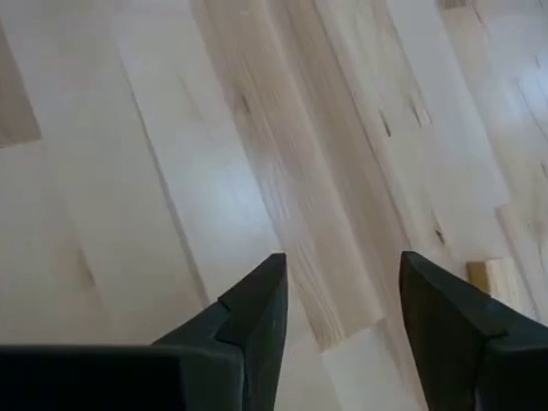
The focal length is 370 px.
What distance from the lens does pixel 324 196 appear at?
0.691ft

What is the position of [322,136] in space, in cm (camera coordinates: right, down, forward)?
(2.9, -4.1, 21.6)

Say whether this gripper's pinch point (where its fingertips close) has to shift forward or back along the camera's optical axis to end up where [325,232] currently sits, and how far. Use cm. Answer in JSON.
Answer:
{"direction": "forward", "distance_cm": 9.9}

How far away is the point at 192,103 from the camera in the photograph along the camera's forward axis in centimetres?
19.7

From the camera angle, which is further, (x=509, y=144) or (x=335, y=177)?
(x=509, y=144)

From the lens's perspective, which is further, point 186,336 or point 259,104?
point 259,104

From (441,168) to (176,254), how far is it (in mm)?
175

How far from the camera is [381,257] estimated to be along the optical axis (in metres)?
0.21

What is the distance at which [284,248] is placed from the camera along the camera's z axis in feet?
0.65

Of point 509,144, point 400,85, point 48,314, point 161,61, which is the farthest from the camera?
point 509,144

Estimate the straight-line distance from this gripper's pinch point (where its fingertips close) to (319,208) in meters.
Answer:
0.10

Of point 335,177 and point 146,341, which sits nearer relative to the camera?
point 146,341

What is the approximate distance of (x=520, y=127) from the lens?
0.876 feet

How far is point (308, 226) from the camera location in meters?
0.20

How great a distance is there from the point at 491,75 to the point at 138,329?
290 millimetres

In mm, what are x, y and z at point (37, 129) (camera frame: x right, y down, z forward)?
(-107, -34, 174)

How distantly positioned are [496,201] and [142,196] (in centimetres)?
22.9

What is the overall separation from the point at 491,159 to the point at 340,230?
0.439 feet

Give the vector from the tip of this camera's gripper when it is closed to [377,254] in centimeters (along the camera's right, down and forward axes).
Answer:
(4.2, 1.0, 10.6)

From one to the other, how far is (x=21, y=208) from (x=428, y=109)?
0.24 meters

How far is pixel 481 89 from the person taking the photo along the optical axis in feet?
0.86

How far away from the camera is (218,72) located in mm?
204

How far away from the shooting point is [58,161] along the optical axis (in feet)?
0.57

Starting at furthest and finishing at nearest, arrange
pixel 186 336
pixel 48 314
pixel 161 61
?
pixel 161 61 > pixel 48 314 > pixel 186 336

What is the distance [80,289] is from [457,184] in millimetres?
227

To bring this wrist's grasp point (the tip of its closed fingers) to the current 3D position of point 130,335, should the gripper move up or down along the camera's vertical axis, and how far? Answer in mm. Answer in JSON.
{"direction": "down", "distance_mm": 40}

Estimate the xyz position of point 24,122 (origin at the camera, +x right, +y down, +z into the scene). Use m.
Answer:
(-0.111, -0.037, 0.173)
